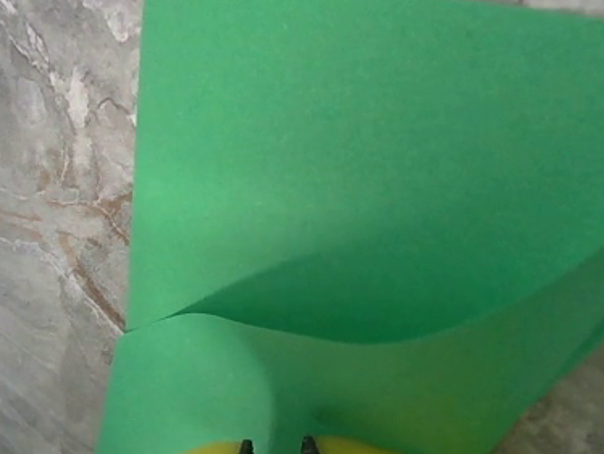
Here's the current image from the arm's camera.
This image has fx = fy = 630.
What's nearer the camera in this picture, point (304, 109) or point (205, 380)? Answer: point (304, 109)
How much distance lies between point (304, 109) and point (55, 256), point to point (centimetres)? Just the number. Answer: 6.5
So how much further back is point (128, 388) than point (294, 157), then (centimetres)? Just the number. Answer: 3.2
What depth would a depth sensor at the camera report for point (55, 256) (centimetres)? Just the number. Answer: 12.1
